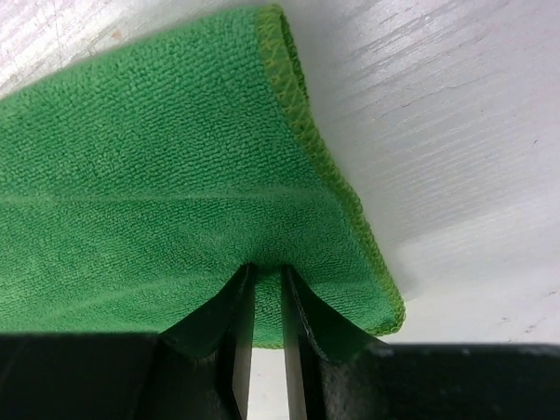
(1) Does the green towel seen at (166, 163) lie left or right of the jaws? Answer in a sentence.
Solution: Aligning the TCP with the green towel requires a shift to the left.
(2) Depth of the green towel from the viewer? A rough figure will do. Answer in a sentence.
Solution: The depth of the green towel is 0.11m.
